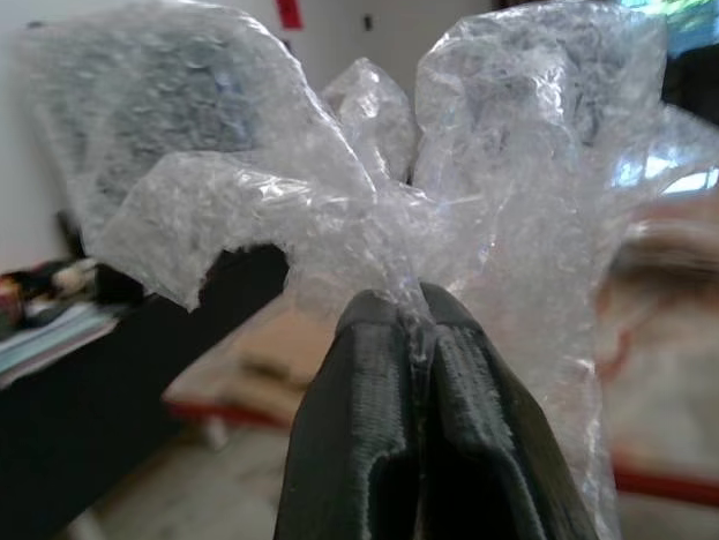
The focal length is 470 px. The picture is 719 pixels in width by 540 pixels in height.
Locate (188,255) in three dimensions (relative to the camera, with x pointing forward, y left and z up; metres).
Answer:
(0.129, 0.047, 0.004)

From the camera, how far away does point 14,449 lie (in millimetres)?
814

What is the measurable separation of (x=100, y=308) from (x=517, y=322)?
1007 mm

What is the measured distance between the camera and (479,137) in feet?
0.405

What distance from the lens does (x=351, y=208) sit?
104mm

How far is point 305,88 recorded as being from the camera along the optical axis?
126mm

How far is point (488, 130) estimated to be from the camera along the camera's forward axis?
0.406 ft

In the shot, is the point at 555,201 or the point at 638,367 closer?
the point at 555,201

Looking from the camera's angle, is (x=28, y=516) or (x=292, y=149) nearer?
(x=292, y=149)

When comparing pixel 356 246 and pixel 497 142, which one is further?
pixel 497 142

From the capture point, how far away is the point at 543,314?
11.5cm

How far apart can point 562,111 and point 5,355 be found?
0.982 meters

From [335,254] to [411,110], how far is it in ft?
0.211

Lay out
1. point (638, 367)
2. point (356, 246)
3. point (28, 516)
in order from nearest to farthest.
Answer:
point (356, 246)
point (638, 367)
point (28, 516)

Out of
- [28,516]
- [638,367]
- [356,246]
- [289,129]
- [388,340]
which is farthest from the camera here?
[28,516]

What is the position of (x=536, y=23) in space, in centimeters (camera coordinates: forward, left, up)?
(12.8, -4.9, 6.8)

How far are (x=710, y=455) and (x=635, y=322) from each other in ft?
0.391

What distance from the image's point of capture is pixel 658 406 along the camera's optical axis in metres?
0.235

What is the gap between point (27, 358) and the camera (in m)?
0.810

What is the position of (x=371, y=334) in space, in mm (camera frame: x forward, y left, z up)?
(69, -2, -9)

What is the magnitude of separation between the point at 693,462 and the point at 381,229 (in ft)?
0.683

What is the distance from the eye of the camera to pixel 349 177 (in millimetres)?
109

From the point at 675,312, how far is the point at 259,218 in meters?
0.319
